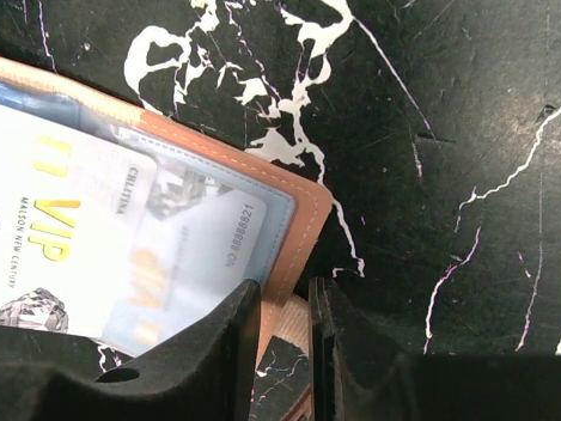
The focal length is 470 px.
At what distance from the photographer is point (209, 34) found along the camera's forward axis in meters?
0.118

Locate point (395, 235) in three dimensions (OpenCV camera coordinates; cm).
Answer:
(3.3, 0.7, 13.3)

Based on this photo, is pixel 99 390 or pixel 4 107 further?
pixel 4 107

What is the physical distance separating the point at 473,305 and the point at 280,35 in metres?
0.094

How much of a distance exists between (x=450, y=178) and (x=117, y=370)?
9.0 cm

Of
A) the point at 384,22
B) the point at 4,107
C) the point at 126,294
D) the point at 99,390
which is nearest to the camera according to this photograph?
the point at 99,390

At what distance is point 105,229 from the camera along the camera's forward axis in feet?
0.491

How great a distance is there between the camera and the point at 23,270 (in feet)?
0.516

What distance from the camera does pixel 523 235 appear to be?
12.2 cm

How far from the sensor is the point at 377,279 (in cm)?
14.2

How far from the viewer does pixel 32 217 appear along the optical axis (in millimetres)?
147

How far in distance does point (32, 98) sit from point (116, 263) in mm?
55

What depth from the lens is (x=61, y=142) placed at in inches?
5.36

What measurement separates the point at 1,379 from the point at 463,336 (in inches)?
5.47

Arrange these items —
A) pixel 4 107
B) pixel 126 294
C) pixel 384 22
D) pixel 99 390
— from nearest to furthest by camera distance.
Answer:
pixel 99 390 < pixel 384 22 < pixel 4 107 < pixel 126 294

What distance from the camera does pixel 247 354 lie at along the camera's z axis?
0.376ft

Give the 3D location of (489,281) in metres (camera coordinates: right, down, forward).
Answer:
(0.061, 0.021, 0.132)

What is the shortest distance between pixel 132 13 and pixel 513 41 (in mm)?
91

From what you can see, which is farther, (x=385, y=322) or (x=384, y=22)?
(x=385, y=322)

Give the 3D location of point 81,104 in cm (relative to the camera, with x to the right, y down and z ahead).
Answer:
(-5.5, -2.9, 13.5)

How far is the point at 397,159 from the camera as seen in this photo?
0.121 m

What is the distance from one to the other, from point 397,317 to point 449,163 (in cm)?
5.6
